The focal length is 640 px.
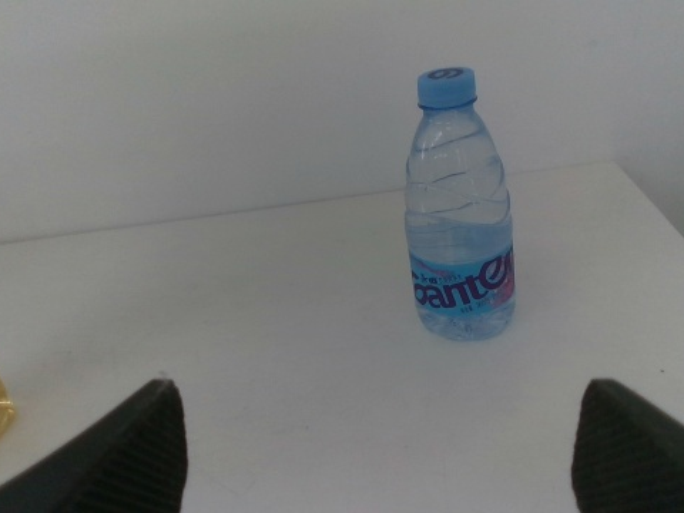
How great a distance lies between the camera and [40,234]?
67.2 centimetres

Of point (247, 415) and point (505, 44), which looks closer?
point (247, 415)

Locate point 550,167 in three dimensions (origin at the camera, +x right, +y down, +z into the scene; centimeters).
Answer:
(20.1, -8.6, 62.3)

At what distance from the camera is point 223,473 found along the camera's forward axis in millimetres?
344

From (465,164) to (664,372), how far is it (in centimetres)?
16.1

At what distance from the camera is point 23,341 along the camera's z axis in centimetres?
49.5

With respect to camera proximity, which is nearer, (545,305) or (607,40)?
(545,305)

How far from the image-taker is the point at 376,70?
57.9cm

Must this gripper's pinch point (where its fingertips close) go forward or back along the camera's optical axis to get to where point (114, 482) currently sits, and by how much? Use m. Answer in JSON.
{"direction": "back", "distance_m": 0.031}

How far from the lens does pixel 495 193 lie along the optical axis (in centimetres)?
37.4

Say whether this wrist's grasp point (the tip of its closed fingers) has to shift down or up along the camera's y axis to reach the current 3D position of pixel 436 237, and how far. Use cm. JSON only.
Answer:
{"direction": "up", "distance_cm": 4.4}

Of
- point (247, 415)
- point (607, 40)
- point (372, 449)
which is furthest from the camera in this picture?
point (607, 40)

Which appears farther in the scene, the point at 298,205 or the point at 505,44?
the point at 298,205

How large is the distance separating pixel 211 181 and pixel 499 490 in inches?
16.90

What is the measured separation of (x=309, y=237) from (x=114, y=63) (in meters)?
0.235

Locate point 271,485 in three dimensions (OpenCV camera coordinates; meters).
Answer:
(-0.036, 0.118, 0.332)

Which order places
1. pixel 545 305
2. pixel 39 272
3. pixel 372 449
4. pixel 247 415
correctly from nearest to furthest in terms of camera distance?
pixel 372 449 → pixel 247 415 → pixel 545 305 → pixel 39 272

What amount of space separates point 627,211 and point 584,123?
107mm

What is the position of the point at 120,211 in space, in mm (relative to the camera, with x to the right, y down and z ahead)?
(-226, -46, 656)

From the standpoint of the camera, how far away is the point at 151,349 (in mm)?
457

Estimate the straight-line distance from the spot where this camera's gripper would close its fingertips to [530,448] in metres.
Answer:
0.237

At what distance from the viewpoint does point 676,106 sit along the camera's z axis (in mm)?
587

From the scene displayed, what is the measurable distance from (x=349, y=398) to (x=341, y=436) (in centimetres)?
3.1

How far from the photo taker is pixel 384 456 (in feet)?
1.109

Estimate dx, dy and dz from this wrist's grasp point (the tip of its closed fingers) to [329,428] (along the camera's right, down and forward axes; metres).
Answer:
(-0.013, 0.064, 0.244)

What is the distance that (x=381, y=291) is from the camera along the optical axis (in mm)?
480

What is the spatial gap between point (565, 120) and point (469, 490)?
0.399 meters
